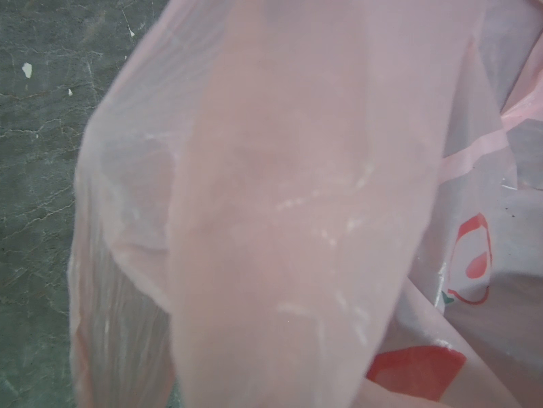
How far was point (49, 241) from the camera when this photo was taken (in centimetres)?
13.2

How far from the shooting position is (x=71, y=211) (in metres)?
0.134

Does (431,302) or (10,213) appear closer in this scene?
(431,302)

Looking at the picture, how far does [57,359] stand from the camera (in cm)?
12.5

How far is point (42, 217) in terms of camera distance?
0.134m

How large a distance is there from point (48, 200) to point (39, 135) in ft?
0.133

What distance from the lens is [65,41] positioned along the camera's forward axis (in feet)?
0.479

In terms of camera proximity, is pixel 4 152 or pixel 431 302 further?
pixel 4 152

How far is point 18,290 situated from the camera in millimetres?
129

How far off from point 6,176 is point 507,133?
302mm

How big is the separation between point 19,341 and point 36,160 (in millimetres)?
97

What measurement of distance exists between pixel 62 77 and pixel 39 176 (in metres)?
0.062

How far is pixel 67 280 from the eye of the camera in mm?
130

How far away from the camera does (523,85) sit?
140 mm

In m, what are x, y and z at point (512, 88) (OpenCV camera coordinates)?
(0.147, -0.066, 0.140)

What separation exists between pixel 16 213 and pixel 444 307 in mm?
237

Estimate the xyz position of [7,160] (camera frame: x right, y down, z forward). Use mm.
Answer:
(-164, -25, 137)

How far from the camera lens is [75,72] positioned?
0.144 meters

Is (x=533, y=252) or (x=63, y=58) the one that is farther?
(x=63, y=58)

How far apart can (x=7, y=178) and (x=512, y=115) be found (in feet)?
1.009

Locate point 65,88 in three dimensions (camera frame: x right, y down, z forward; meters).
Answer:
(-0.134, -0.070, 0.142)
